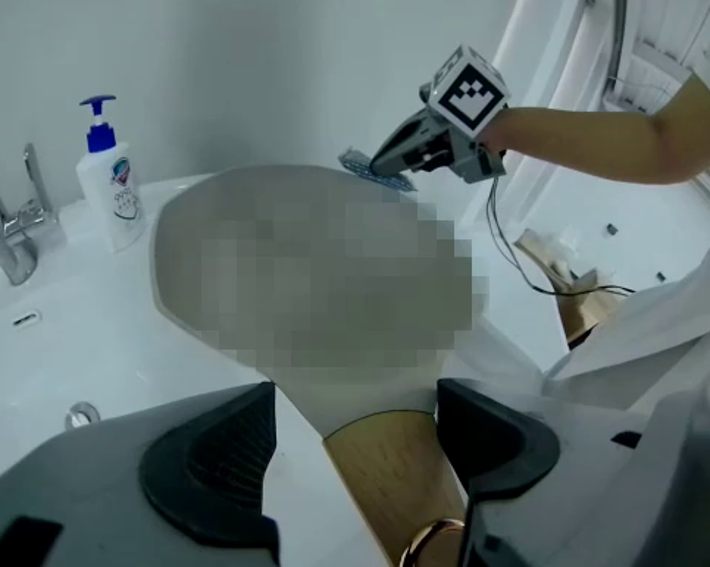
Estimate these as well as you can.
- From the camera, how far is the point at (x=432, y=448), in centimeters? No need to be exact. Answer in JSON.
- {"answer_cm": 8}
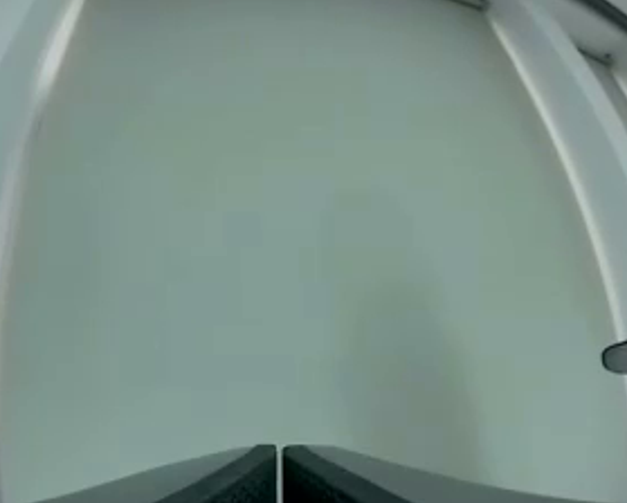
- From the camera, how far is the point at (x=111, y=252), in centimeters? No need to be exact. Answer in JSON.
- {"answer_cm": 54}
